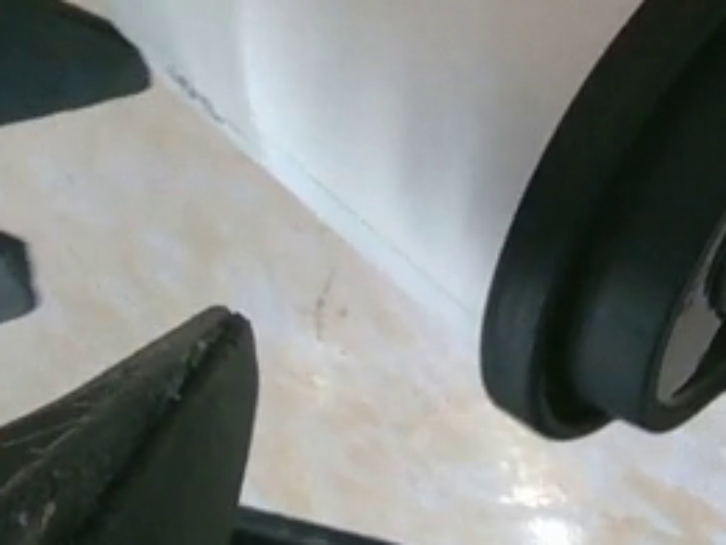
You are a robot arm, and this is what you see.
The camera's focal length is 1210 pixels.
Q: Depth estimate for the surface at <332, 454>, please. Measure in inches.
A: 15.3
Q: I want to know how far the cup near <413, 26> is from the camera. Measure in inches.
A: 6.3
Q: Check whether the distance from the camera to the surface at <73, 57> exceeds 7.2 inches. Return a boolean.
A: true
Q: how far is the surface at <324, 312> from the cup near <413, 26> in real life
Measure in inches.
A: 7.5
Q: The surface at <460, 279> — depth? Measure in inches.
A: 6.3
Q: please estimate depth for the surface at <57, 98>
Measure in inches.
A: 10.0
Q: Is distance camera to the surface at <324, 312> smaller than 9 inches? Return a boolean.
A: false
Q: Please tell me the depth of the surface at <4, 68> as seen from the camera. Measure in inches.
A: 9.8
